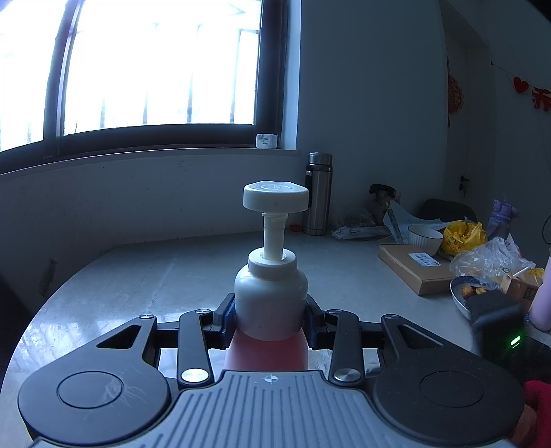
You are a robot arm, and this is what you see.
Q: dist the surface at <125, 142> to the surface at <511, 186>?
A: Somewhere around 2028 mm.
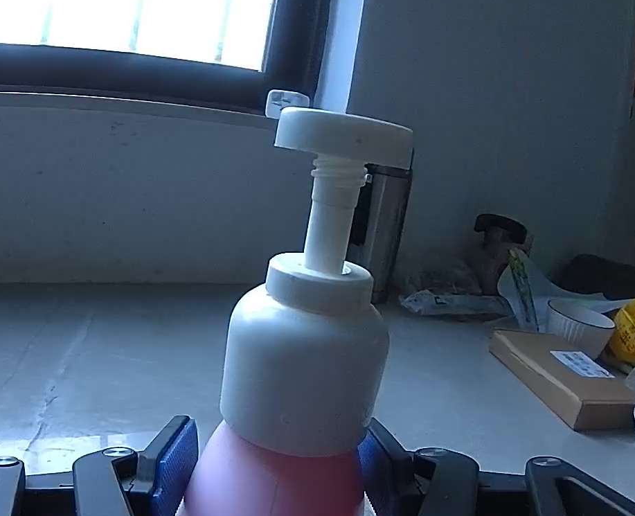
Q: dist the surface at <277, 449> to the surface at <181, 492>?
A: Somewhere around 25 mm.
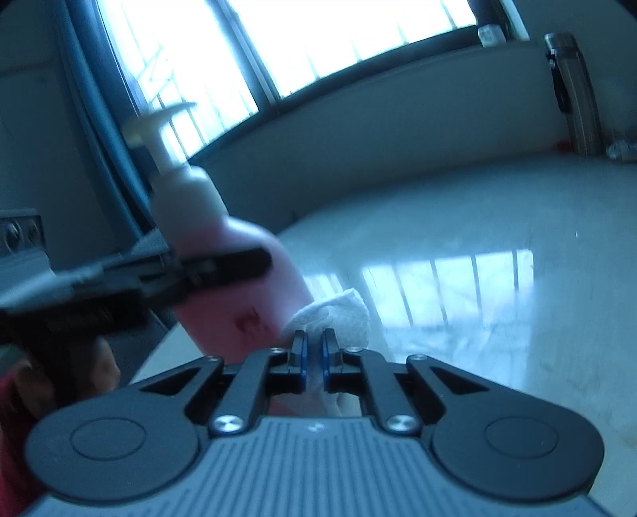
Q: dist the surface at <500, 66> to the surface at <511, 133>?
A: Somewhere around 165 mm.
